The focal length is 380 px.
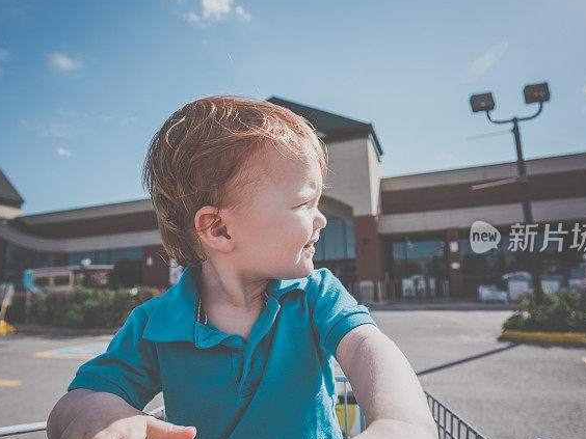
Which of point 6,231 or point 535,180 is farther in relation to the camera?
point 535,180

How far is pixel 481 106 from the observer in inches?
306

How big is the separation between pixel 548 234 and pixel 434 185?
16.4 ft

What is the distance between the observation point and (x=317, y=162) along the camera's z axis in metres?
0.97

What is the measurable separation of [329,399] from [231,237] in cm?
53

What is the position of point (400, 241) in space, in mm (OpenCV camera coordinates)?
(5304, 1109, 18751)

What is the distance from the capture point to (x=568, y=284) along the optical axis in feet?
50.8

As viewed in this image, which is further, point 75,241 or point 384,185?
point 75,241

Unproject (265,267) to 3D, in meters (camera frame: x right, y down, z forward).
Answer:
(-0.07, 0.12, 0.91)

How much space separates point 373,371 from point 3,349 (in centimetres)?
862

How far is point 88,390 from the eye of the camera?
0.72m

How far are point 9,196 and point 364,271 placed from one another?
14279mm

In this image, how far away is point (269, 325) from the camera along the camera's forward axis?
91cm

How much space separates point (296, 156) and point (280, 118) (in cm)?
14

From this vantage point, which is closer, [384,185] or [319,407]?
[319,407]

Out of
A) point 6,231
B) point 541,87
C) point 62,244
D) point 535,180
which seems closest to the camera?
point 6,231

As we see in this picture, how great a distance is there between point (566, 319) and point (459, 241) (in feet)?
35.5

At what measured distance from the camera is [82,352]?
616 centimetres

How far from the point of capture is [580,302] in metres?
7.22

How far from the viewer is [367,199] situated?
16.5m

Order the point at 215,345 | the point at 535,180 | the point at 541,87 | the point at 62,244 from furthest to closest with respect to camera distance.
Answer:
the point at 62,244
the point at 535,180
the point at 541,87
the point at 215,345

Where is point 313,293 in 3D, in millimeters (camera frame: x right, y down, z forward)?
(53, 199, 1003)

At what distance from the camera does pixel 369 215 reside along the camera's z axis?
1645 cm
